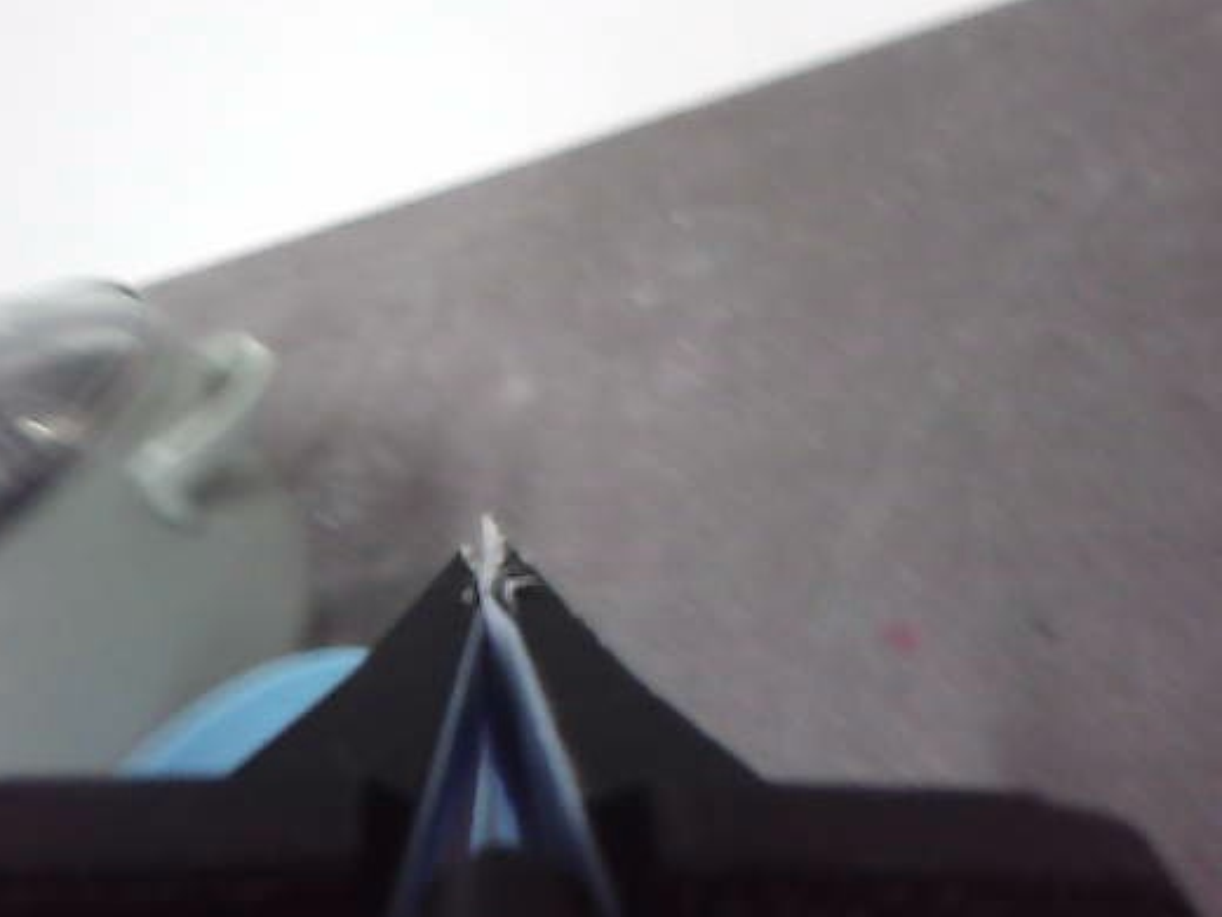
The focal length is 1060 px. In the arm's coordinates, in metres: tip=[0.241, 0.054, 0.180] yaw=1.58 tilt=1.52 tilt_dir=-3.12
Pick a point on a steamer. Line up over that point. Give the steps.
Steamer: at (3, 586)
Where the gripper would land: below the image
Gap right in the image: about -0.153 m
Gap up in the image: about 0.125 m
Image right, in the arm's axes = (cos(yaw), sin(yaw)) = (cos(1.58), sin(1.58)) = (-0.009, 1.000)
Image up, in the arm's axes = (-sin(yaw), cos(yaw)) = (-1.000, -0.009)
Move = gap right * image right + gap up * image up = -0.153 * (-0.009, 1.000) + 0.125 * (-1.000, -0.009) = (-0.124, -0.154) m
Goal = tip + move = (0.241, 0.054) + (-0.124, -0.154) = (0.117, -0.100) m
Distance to move = sqrt((-0.124)^2 + (-0.154)^2) = 0.198 m
Lined up to begin with (within 0.02 m)? 0.198 >= 0.02, so no
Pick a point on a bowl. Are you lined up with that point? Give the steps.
Bowl: at (245, 715)
Where the gripper would land: below the image
Gap right in the image: about -0.117 m
Gap up in the image: about 0.135 m
Image right, in the arm's axes = (cos(yaw), sin(yaw)) = (cos(1.58), sin(1.58)) = (-0.009, 1.000)
Image up, in the arm's axes = (-sin(yaw), cos(yaw)) = (-1.000, -0.009)
Move = gap right * image right + gap up * image up = -0.117 * (-0.009, 1.000) + 0.135 * (-1.000, -0.009) = (-0.134, -0.118) m
Goal = tip + move = (0.241, 0.054) + (-0.134, -0.118) = (0.107, -0.064) m
Distance to move = sqrt((-0.134)^2 + (-0.118)^2) = 0.179 m
Lined up (within 0.02 m)? 0.179 >= 0.02, so no
